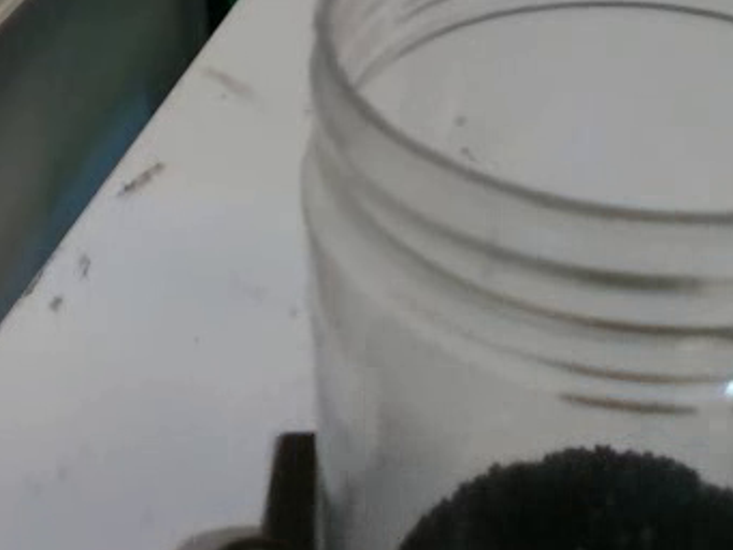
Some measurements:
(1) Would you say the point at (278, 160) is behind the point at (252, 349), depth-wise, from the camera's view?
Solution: yes
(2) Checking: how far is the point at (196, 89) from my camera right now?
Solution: 41.6 cm
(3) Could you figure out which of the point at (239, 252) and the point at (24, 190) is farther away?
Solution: the point at (24, 190)
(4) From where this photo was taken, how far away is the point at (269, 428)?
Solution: 31.7 cm
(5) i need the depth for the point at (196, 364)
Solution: 33.2 cm
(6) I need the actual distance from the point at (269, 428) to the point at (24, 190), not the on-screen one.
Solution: 49.0 cm
